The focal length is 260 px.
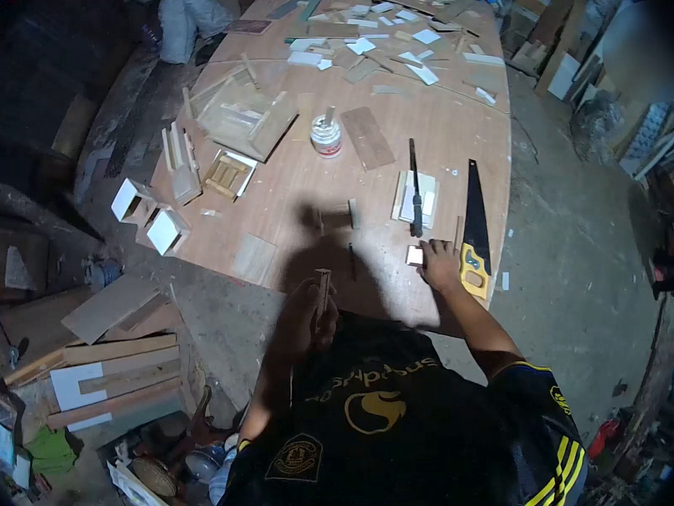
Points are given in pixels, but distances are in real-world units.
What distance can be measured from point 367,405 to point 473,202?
2.112 feet

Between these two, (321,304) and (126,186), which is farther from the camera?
(126,186)

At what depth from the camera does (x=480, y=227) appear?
2.240 ft

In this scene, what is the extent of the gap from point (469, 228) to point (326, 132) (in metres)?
0.479

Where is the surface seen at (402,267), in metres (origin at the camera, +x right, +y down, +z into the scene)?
(0.179, 0.039, 0.694)

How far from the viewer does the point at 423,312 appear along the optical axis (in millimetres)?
677

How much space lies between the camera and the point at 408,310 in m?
0.684

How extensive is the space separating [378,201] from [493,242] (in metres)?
0.374

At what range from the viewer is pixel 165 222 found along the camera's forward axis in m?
0.659

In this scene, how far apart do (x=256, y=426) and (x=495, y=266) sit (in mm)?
739

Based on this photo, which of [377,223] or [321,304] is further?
[377,223]

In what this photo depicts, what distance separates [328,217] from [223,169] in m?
0.352

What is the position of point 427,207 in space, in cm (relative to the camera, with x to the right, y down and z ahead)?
(23.8, -12.0, 64.8)

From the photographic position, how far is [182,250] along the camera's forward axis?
0.723m

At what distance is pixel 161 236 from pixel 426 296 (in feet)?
2.628

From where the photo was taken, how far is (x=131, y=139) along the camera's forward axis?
5.573ft

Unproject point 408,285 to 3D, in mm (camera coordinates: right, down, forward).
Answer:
(198, 90, 692)

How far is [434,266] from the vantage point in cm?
59.3

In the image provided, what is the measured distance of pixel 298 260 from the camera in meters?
0.727

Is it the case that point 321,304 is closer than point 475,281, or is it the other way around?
point 321,304

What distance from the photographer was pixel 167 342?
1.387m
